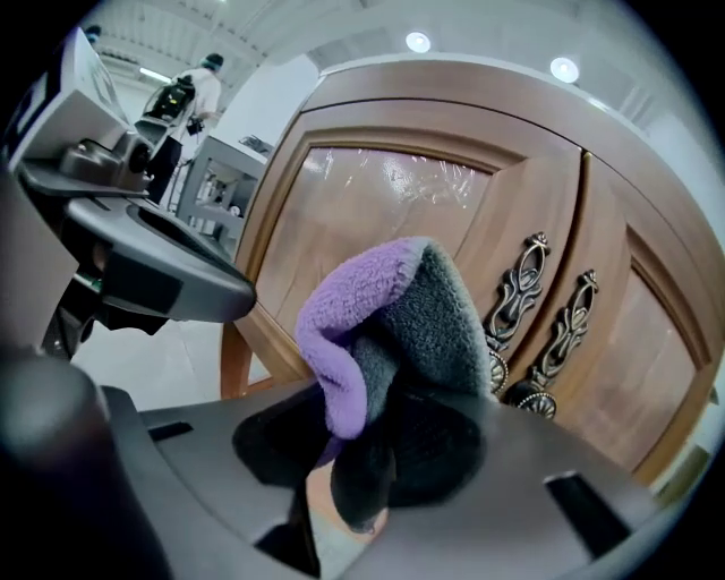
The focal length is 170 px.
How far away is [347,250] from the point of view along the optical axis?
122mm

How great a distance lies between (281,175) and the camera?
153mm

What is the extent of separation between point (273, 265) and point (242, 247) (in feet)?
0.215

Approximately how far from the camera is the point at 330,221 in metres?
0.130

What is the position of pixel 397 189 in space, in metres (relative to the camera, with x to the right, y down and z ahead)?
(0.024, -0.070, 0.104)

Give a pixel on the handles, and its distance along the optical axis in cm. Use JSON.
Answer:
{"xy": [517, 297], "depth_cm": 6.4}

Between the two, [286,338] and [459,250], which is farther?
[286,338]

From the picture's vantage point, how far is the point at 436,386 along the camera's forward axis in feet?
0.242

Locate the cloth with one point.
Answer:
[385, 329]

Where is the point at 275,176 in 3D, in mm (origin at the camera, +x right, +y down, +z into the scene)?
(-95, -131, 157)

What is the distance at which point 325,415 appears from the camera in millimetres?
76

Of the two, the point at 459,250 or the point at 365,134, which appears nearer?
the point at 459,250

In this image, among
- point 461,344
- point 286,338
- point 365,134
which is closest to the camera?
point 461,344

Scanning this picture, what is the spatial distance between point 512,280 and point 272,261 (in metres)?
0.194

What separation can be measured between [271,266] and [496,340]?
19.3 cm

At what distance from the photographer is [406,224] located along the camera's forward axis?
0.333 feet

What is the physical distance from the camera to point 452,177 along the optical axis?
0.284ft

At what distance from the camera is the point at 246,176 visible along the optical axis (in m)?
0.671

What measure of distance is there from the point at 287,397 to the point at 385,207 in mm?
122
